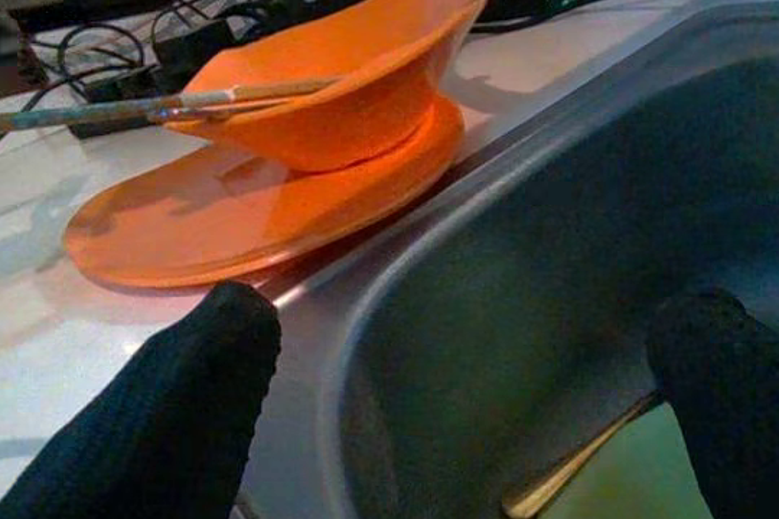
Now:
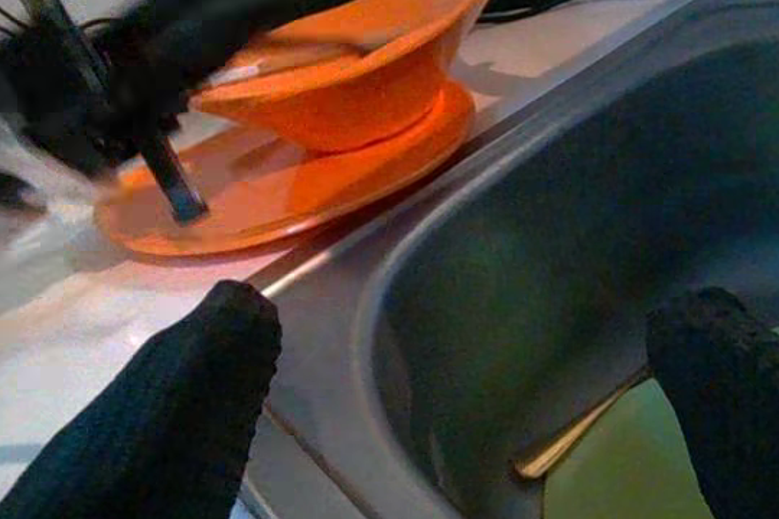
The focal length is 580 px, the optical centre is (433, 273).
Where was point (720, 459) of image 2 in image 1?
on the gripper
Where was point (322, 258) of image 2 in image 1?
[296, 293]
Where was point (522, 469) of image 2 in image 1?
[512, 509]
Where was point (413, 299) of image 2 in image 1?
[394, 337]
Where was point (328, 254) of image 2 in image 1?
[302, 288]
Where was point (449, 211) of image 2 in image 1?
[435, 240]
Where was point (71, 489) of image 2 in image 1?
on the gripper
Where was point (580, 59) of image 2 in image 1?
[580, 74]
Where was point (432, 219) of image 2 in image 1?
[416, 249]
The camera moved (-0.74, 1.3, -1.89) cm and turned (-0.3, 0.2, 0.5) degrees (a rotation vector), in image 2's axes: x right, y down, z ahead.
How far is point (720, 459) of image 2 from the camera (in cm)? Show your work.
Same point in image 1: it moves with the camera, so can't triangulate
Depth by eye ~ 8.2 cm
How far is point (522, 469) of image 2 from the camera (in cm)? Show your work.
Same point in image 1: (512, 509)
Lens distortion: small
Without the rotation = (512, 509) rotated by (0.3, -0.2, -0.5) degrees = (512, 505)
Parallax in y = 505 - 469 = 36 px
Pixels from centre = 505 - 273 = 232 px
Depth = (focal length * move down - pixels from centre * move ahead) / parallax = (580 * 1.3 - 232 * (-1.89)) / 36 = (754 - (-438.48)) / 36 = 1192.48 / 36 = 33.1 cm
